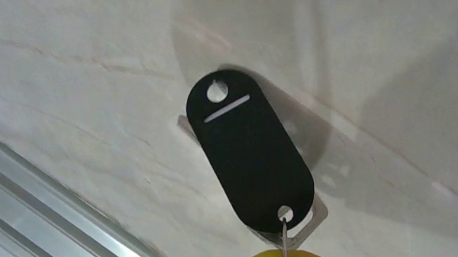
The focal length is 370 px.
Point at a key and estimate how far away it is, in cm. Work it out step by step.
Position in the image: (251, 153)
Edge pixels: (207, 75), (292, 227)
Size in pixels = √((292 − 207)² + (227 − 75)²) = 174 px
Physical size ≈ 4.9 cm
Distance = focal length × physical size / size in pixels = 370 × 4.9 / 174 = 10.4 cm
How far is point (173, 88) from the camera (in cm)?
11.6
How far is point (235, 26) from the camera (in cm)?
10.2
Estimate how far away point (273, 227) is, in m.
0.093
